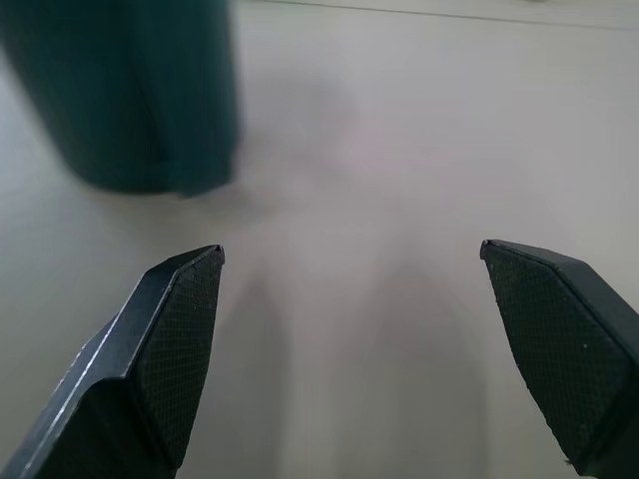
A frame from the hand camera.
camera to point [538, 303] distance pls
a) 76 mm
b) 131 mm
a

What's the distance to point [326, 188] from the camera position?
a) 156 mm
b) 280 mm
a

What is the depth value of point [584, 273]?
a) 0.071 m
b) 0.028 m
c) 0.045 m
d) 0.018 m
a

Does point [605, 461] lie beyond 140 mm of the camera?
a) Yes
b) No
b

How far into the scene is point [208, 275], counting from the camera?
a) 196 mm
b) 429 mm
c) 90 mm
c

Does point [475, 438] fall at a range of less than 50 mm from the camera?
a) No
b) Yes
a

